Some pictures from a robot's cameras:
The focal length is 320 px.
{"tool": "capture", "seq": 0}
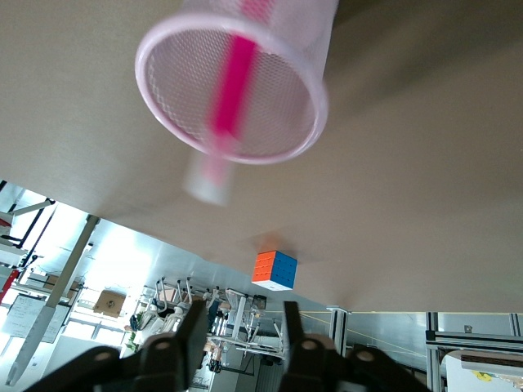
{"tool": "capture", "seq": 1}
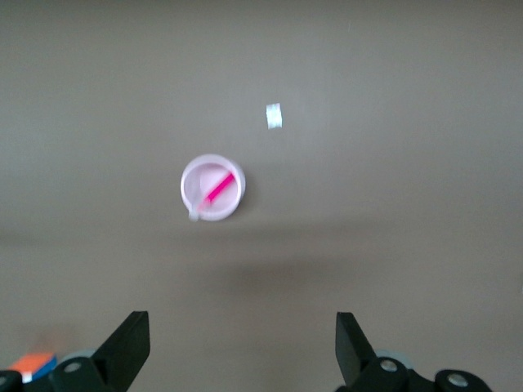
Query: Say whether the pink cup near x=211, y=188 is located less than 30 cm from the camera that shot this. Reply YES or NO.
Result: NO
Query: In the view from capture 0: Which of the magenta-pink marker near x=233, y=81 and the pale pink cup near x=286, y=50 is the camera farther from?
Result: the magenta-pink marker
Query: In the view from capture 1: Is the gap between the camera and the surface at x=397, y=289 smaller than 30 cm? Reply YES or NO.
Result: NO
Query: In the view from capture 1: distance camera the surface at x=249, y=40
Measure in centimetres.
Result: 51.4 cm
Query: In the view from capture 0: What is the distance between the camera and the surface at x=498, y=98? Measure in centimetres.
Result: 22.4 cm
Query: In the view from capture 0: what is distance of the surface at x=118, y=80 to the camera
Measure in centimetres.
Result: 28.3 cm
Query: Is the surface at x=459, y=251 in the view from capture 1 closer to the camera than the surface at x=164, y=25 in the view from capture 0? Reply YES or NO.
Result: NO
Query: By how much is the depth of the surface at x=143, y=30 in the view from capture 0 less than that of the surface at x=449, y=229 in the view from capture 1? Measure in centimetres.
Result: 31.8 cm
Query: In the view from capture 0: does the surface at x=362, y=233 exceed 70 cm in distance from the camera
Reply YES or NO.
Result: NO
